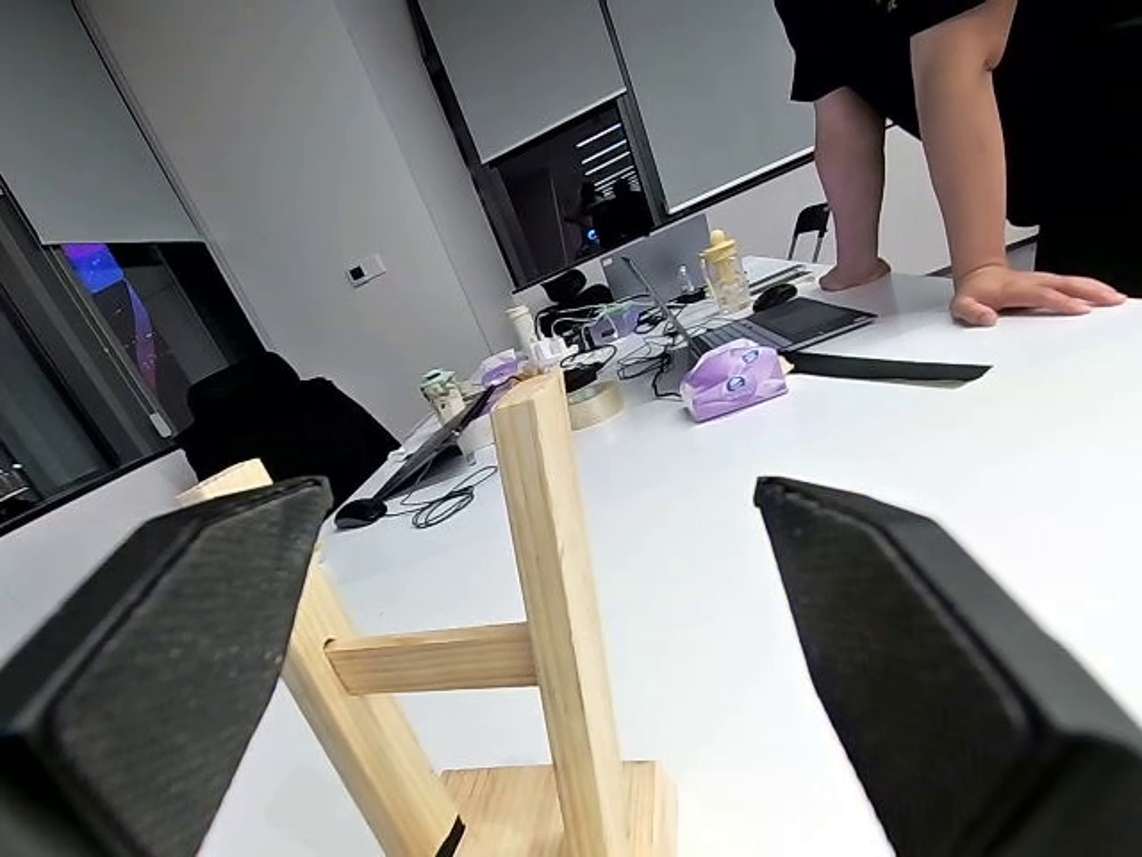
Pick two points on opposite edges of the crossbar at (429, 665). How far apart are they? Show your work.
Actual size ≈ 2.3 cm
Edge pixels: (427, 632), (432, 692)
Size in the image = √((432 - 427)² + (692 - 632)²) = 60 px
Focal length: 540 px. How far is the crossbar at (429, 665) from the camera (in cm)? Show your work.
Depth = focal length · actual size / size in the image = 540 · 2.3 / 60 = 20.7 cm
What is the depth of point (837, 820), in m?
0.235
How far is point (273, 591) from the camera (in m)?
0.083
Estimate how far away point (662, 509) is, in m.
0.546
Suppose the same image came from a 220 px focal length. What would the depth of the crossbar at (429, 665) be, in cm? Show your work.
Depth = focal length · actual size / size in the image = 220 · 2.3 / 60 = 8.4 cm
